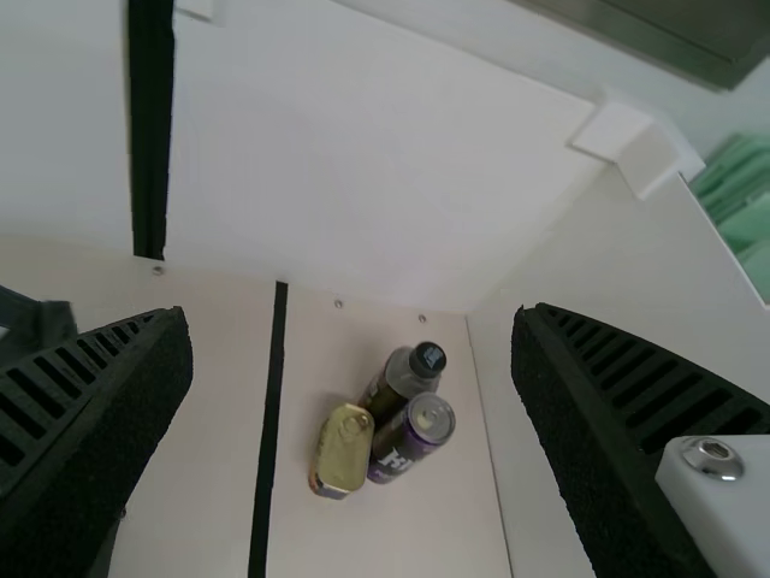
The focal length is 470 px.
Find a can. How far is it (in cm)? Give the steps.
Position in the image: (421, 428)
Edge pixels: (390, 421), (423, 457)
Size in pixels = sqrt((423 - 390)^2 + (457 - 421)^2) = 49 px
Real size ≈ 5.1 cm
Distance = focal length * real size / size in pixels = 470 * 5.1 / 49 = 48.9 cm
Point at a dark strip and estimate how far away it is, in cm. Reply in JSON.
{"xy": [150, 30], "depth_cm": 41.0}
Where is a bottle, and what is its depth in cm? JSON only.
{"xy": [410, 373], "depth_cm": 52.8}
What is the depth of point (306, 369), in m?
0.64
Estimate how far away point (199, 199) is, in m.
0.57
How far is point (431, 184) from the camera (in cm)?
57.3
